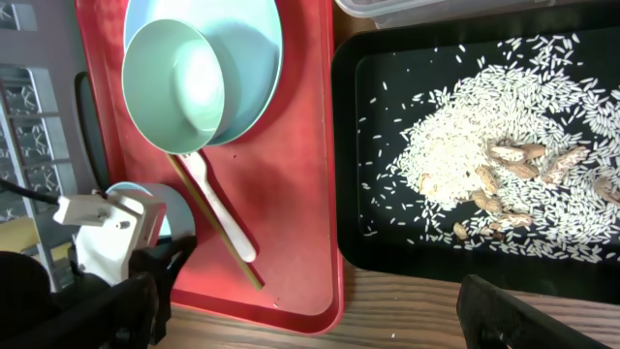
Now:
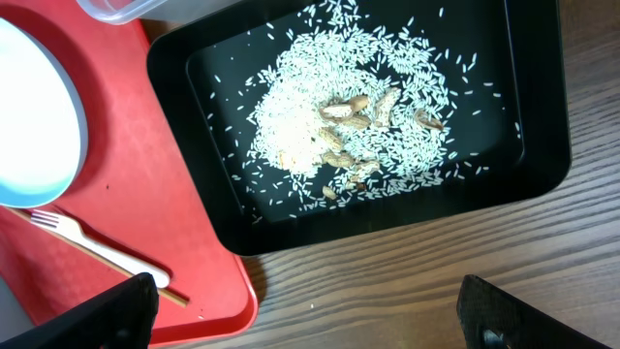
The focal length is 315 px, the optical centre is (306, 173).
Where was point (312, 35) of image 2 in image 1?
[506, 69]
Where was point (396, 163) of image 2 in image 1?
[550, 225]
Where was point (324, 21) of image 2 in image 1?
[525, 58]
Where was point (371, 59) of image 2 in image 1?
[565, 110]
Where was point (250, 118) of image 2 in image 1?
[404, 133]
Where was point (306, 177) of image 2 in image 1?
[441, 208]
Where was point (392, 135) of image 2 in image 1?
[558, 195]
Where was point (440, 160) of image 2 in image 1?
[606, 237]
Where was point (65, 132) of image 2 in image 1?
[216, 95]
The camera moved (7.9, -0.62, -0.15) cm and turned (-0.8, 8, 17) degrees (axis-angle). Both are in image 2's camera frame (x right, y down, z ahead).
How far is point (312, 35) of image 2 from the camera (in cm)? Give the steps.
Same point in image 1: (506, 69)
Lens distortion: small
With the camera's turn undone = (506, 69) rotated by (0.8, -8, -17) degrees = (414, 27)
Disparity in x = 414 - 312 = 102 px
Pixels from centre = 414 - 306 = 108 px
Depth = (focal length * move right - pixels from centre * move ahead) / disparity = (315 * 7.9 - 108 * (-0.15)) / 102 = (2488.5 - (-16.2)) / 102 = 2504.7 / 102 = 24.6 cm
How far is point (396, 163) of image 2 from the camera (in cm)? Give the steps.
Same point in image 1: (550, 225)
Lens distortion: small
With the camera's turn undone = (550, 225) rotated by (0.8, -8, -17) degrees = (490, 155)
Disparity in x = 490 - 396 = 94 px
Pixels from centre = 490 - 306 = 184 px
Depth = (focal length * move right - pixels from centre * move ahead) / disparity = (315 * 7.9 - 184 * (-0.15)) / 94 = (2488.5 - (-27.6)) / 94 = 2516.1 / 94 = 26.8 cm
